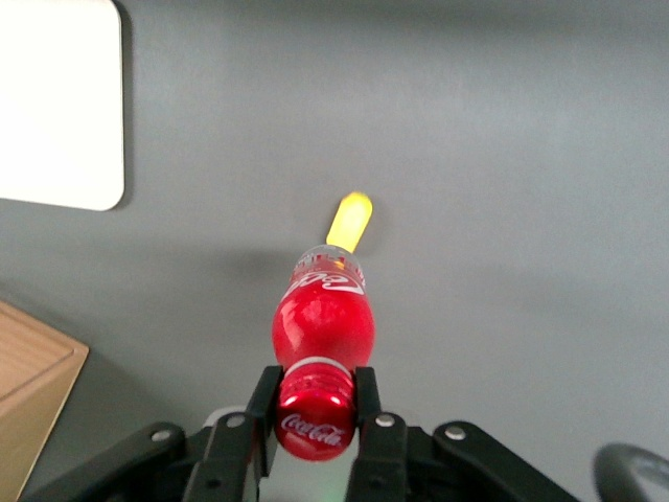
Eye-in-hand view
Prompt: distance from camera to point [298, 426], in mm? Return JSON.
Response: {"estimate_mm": 123}

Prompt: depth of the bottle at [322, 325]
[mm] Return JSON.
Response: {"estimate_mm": 170}

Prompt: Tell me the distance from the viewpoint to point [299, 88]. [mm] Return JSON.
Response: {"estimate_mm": 498}

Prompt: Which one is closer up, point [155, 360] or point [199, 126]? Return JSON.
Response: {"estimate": "point [199, 126]"}

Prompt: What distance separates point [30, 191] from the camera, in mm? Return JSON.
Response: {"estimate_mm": 542}

